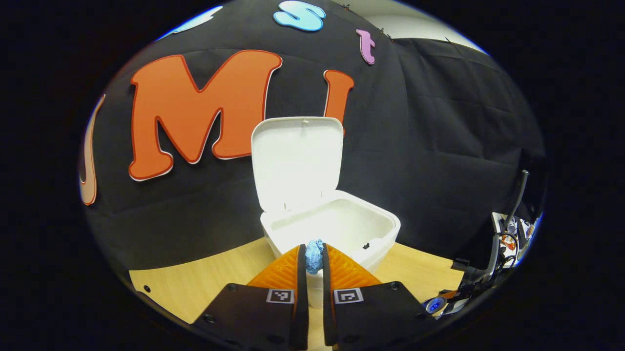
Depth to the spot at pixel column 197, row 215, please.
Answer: Depth: 29.1 centimeters.
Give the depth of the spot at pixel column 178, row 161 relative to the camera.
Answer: That's 23.2 centimeters.
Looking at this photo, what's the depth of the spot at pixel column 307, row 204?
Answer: It's about 34.2 centimeters away.
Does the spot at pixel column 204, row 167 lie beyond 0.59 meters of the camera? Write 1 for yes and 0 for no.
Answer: 0
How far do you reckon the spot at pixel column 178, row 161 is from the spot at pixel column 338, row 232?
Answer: Close to 43.0 centimeters.
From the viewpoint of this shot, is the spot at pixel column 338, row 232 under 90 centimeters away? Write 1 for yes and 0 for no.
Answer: 1
